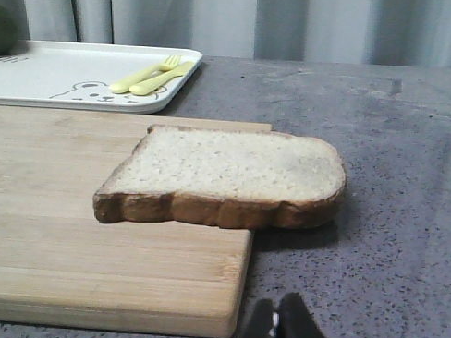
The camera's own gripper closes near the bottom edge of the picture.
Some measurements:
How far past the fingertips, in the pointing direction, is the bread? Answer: Roughly 0.159 m ahead of the tips.
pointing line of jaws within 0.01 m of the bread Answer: nope
